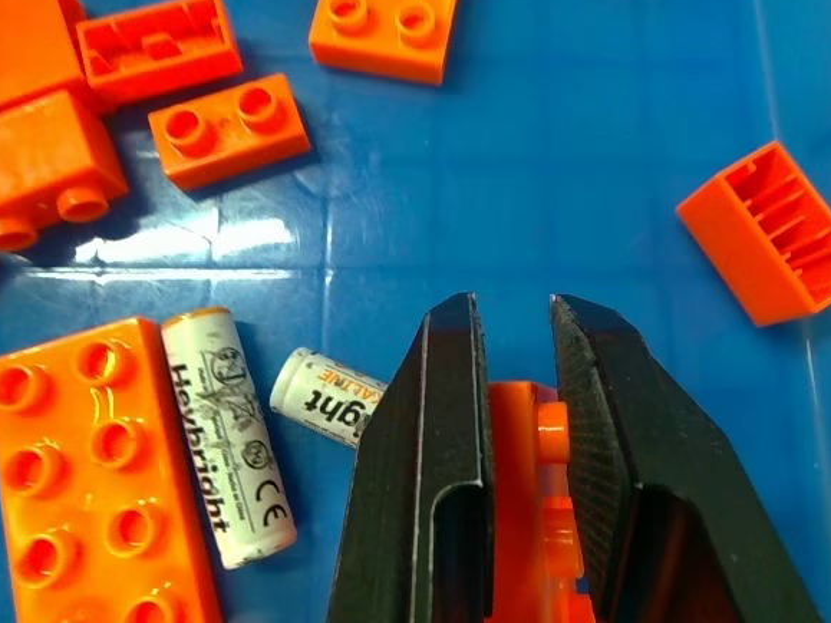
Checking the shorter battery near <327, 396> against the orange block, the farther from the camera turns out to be the shorter battery.
